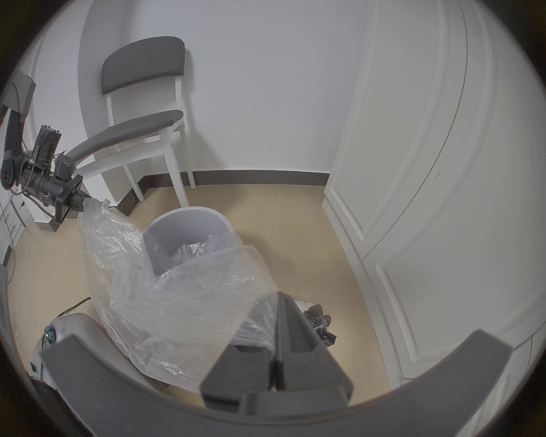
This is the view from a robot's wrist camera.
the spot at (242,141) camera range	69.7cm
est. distance the spot at (200,166) to the spot at (319,123)	68.8cm
d(the spot at (358,266), the spot at (332,201))	31.2cm
camera depth of the spot at (319,123)	66.4cm
camera range gap the spot at (335,160) over the spot at (358,266)	11.5cm
the spot at (332,201) or the spot at (376,249) farther away	the spot at (332,201)
